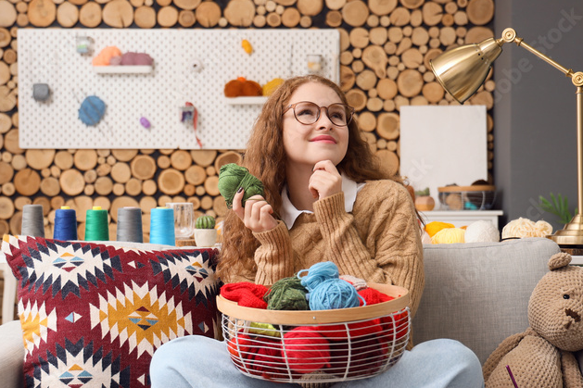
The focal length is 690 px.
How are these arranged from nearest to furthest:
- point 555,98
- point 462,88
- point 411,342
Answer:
point 411,342 < point 462,88 < point 555,98

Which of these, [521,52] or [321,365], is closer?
[321,365]

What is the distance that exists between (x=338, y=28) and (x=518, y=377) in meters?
3.01

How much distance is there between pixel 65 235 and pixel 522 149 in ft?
8.38

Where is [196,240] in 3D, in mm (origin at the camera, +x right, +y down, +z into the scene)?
(-318, 156, 2323)

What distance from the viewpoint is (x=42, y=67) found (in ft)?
13.5

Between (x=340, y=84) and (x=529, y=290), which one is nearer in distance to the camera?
(x=529, y=290)

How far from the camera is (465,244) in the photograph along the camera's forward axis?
180cm

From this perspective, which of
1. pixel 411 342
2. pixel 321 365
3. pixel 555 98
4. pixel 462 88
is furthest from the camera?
pixel 555 98

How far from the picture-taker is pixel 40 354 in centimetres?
148

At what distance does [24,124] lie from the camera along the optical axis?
409cm

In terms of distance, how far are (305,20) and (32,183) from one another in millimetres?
1886

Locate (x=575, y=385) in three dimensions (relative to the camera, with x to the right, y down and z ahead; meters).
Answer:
(0.62, 0.42, 1.51)

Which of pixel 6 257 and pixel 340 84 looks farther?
pixel 340 84

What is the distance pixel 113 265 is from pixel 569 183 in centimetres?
288

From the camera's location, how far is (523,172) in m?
3.77

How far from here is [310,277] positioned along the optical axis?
130 centimetres

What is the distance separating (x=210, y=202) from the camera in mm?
4158

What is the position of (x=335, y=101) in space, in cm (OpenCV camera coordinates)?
(11, -24, 180)

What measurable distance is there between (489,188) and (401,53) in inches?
38.3

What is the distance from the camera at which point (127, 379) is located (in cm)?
148

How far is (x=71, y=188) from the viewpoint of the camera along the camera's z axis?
411 cm

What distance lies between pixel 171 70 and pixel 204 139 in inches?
17.6
